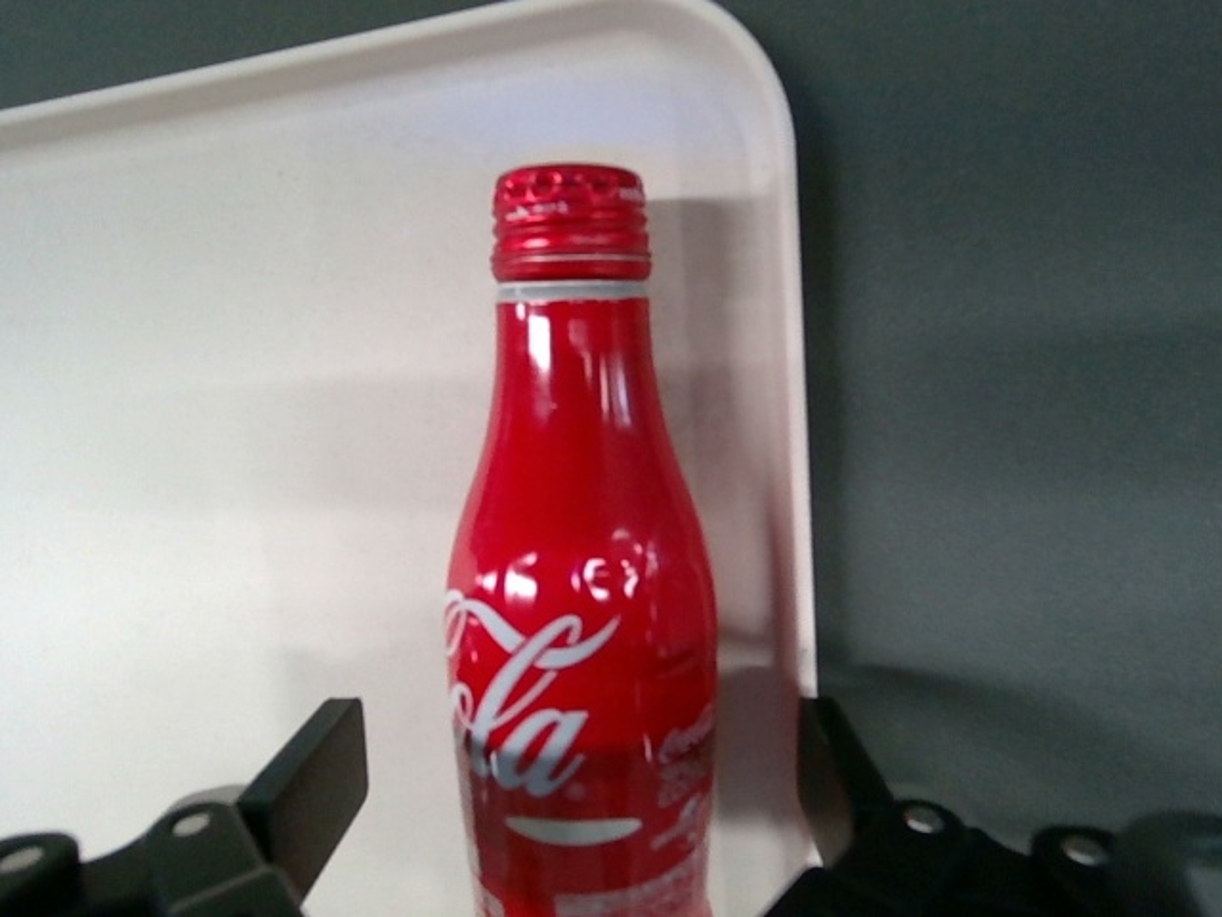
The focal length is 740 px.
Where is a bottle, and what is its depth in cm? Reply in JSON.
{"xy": [579, 600], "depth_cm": 12.9}
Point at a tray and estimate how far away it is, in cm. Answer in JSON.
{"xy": [249, 285], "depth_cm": 19.0}
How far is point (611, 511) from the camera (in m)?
0.132
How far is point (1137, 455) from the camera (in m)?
0.146
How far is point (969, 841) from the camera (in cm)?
9.2
